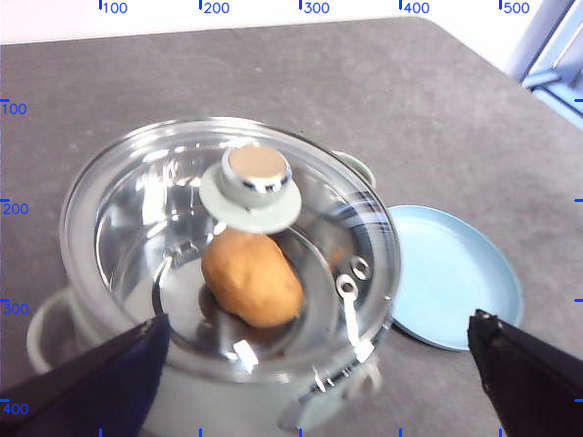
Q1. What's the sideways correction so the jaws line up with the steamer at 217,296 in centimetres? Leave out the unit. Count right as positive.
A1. -8.7

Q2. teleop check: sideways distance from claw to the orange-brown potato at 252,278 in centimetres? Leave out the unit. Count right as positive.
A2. -5.4

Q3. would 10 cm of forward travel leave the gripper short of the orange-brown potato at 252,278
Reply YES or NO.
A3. YES

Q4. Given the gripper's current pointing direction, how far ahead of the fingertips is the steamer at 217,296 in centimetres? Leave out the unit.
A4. 21.5

